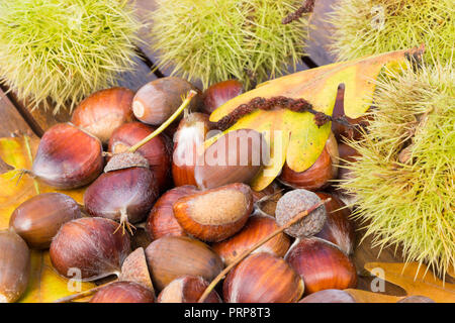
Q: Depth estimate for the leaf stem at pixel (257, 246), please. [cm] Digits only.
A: 25.4
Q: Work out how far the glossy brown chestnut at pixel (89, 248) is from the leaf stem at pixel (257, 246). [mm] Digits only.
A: 58
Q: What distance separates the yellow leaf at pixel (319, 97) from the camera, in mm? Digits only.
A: 302
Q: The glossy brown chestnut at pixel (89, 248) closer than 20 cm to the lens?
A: no
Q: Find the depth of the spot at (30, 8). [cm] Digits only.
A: 30.4
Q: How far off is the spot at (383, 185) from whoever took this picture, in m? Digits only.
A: 0.261
